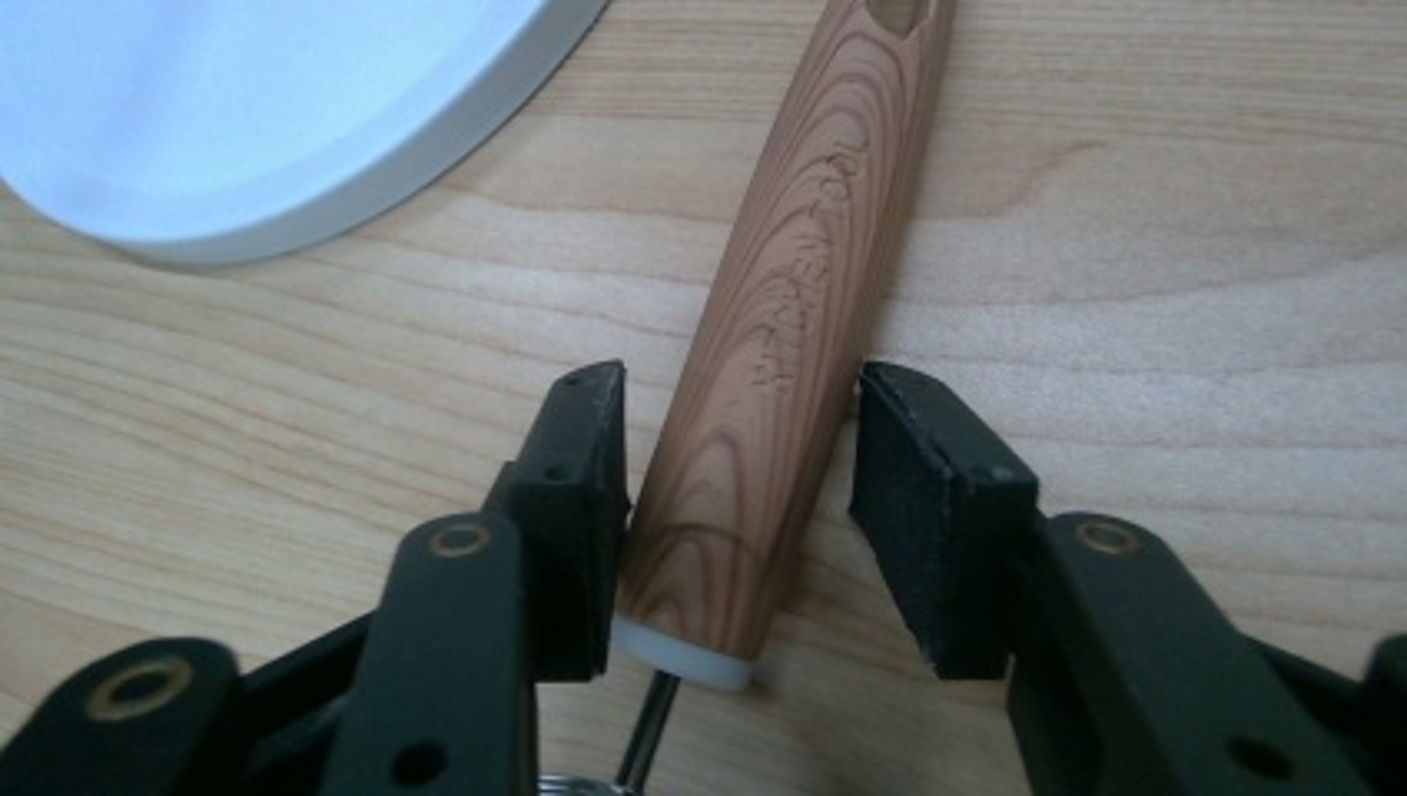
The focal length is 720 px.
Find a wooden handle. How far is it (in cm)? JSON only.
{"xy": [754, 419], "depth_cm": 9.2}
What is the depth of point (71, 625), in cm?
15.4
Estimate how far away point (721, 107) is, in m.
0.13
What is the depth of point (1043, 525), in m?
0.07
